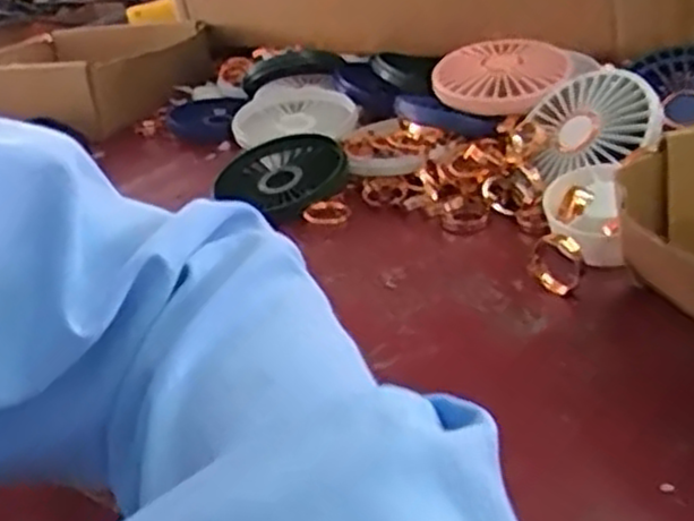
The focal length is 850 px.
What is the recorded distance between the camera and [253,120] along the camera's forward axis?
614 millimetres

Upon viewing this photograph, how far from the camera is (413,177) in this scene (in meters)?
0.53

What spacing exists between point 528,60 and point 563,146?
0.292 ft

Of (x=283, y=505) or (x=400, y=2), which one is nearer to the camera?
(x=283, y=505)

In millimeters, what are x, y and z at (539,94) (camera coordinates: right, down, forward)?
(120, -104, 532)

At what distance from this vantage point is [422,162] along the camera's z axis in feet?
1.74

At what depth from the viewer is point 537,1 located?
0.63 m

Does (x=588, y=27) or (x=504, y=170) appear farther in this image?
(x=588, y=27)

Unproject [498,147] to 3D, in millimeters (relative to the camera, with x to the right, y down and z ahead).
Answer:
(92, -69, 519)

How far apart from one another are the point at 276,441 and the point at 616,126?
35.1cm

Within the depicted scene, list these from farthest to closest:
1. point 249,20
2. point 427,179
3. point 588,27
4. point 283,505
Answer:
1. point 249,20
2. point 588,27
3. point 427,179
4. point 283,505

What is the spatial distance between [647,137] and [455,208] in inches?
4.37

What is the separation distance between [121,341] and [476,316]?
19.2cm

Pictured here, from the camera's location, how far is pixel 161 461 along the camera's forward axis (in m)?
0.23

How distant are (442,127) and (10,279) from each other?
35.8 cm

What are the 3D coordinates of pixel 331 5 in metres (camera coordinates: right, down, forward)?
(-0.015, -0.237, 0.784)

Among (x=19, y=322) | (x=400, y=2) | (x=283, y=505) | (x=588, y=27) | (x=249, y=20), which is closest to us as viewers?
(x=283, y=505)

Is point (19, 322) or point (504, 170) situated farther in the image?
point (504, 170)

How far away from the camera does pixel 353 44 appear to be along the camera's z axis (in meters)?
0.79

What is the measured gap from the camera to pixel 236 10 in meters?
0.85

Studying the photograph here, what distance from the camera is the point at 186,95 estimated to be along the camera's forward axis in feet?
2.62

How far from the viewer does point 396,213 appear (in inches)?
20.30
